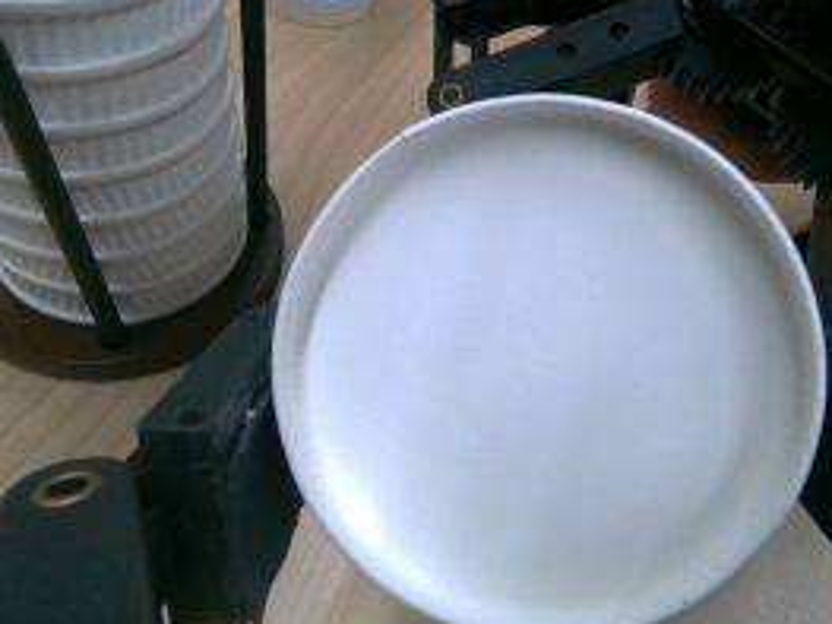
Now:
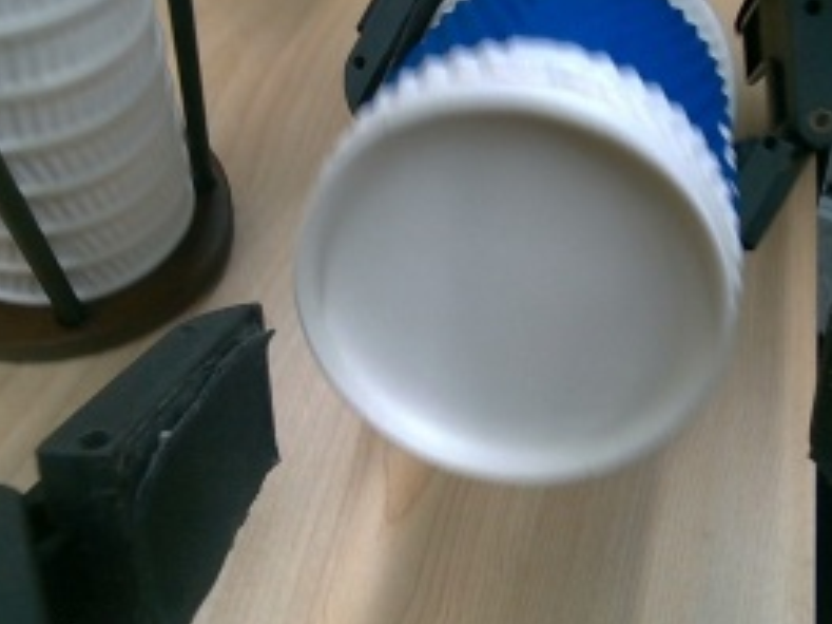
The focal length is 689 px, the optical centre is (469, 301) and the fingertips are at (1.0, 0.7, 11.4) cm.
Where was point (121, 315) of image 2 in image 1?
[162, 342]
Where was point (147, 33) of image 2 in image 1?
[218, 75]
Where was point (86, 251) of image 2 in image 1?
[136, 278]
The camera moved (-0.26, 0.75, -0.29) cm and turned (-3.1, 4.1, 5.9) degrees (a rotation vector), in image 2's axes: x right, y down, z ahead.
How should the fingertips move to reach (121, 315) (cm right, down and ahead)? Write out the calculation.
In image 1: (162, 342)
Lens distortion: small
Corrected for the turn = (162, 342) rotated by (3.1, -4.1, -5.9) degrees = (106, 340)
Parallax in y = 340 - 315 = 25 px
Pixels from centre = 340 - 301 = 39 px
Depth = (focal length * move down - pixels from centre * move ahead) / parallax = (689 * 0.75 - 39 * (-0.29)) / 25 = (516.75 - (-11.31)) / 25 = 528.06 / 25 = 21.1 cm
Right of the camera = (x - centre x) * depth / focal length = (121 - 469) * 21.1 / 689 = -10.7 cm
Down from the camera = (y - centre y) * depth / focal length = (315 - 301) * 21.1 / 689 = 0.4 cm
Offset = (right, down, depth) - fingertips = (-10.7, 0.4, 21.1) - (1.0, 0.7, 11.4) = (-11.7, -0.3, 9.7) cm
Between the fingers? no
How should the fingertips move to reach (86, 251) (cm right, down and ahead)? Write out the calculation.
In image 1: (136, 278)
Lens distortion: small
Corrected for the turn = (136, 278) rotated by (3.1, -4.1, -5.9) degrees = (70, 277)
Parallax in y = 277 - 251 = 26 px
Pixels from centre = 277 - 301 = -24 px
Depth = (focal length * move down - pixels from centre * move ahead) / parallax = (689 * 0.75 - (-24) * (-0.29)) / 26 = (516.75 - 6.96) / 26 = 509.79 / 26 = 19.6 cm
Right of the camera = (x - centre x) * depth / focal length = (86 - 469) * 19.6 / 689 = -10.9 cm
Down from the camera = (y - centre y) * depth / focal length = (251 - 301) * 19.6 / 689 = -1.4 cm
Offset = (right, down, depth) - fingertips = (-10.9, -1.4, 19.6) - (1.0, 0.7, 11.4) = (-11.9, -2.1, 8.2) cm
Between the fingers? no
